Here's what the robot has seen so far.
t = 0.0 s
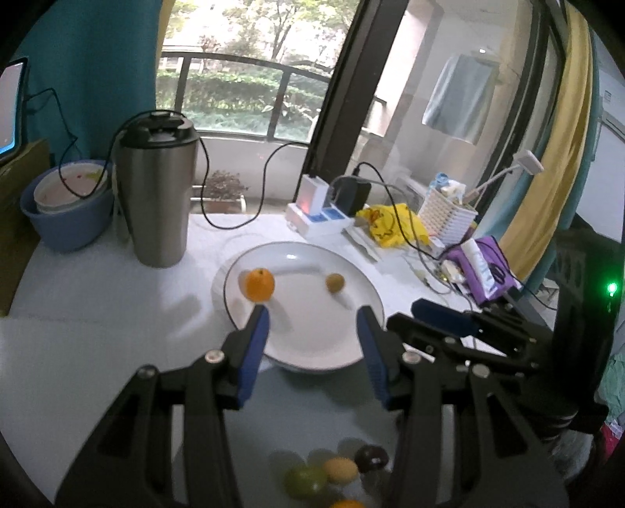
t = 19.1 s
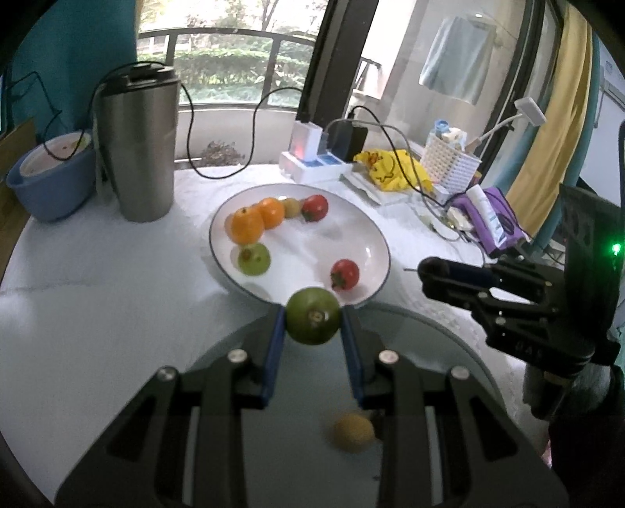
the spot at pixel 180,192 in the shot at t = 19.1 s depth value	0.276 m
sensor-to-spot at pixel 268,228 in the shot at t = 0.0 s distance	0.379 m
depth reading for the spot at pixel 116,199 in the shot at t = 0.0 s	0.185 m
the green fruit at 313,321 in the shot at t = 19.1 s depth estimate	0.112 m
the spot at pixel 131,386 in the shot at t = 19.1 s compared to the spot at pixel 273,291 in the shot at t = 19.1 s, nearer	the spot at pixel 131,386 in the shot at t = 19.1 s
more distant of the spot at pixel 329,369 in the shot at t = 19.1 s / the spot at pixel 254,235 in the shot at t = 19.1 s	the spot at pixel 254,235 in the shot at t = 19.1 s
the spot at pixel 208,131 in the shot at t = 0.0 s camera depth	1.469 m
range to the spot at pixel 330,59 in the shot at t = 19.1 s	0.323 m
